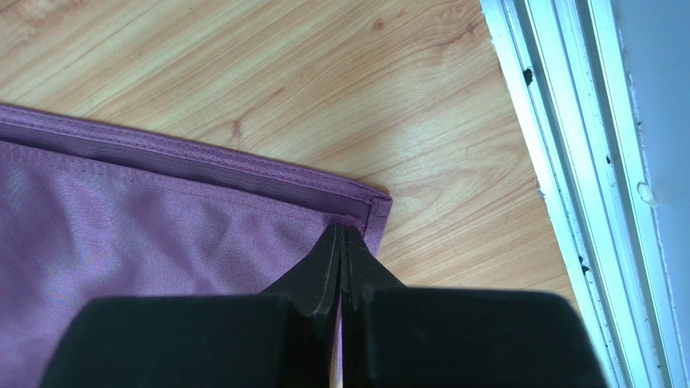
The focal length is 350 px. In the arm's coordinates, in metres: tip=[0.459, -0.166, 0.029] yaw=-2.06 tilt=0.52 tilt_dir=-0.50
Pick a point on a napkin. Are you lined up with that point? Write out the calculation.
Napkin: at (146, 235)
Where the gripper would land: (339, 225)
Offset right in the picture ≈ -0.088 m
Offset up in the picture ≈ -0.004 m
Picture right, in the arm's axes = (cos(yaw), sin(yaw)) = (cos(-2.06), sin(-2.06)) = (-0.470, -0.883)
Picture up, in the arm's axes = (-sin(yaw), cos(yaw)) = (0.883, -0.470)
Move = offset right * picture right + offset up * picture up = -0.088 * (-0.470, -0.883) + (-0.004) * (0.883, -0.470) = (0.038, 0.080) m
Goal = tip + move = (0.459, -0.166) + (0.038, 0.080) = (0.497, -0.086) m
Distance to move = sqrt(0.038^2 + 0.080^2) = 0.089 m
Lined up (within 0.02 m)? 0.089 >= 0.02, so no
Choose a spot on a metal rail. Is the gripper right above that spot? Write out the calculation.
Metal rail: at (567, 161)
Where the gripper would land: (339, 225)
Offset right in the picture ≈ 0.113 m
Offset up in the picture ≈ 0.022 m
Picture right, in the arm's axes = (cos(yaw), sin(yaw)) = (cos(-2.06), sin(-2.06)) = (-0.470, -0.883)
Picture up, in the arm's axes = (-sin(yaw), cos(yaw)) = (0.883, -0.470)
Move = offset right * picture right + offset up * picture up = 0.113 * (-0.470, -0.883) + 0.022 * (0.883, -0.470) = (-0.034, -0.110) m
Goal = tip + move = (0.459, -0.166) + (-0.034, -0.110) = (0.425, -0.276) m
Distance to move = sqrt((-0.034)^2 + (-0.110)^2) = 0.115 m
Lined up (within 0.02 m)? 0.115 >= 0.02, so no
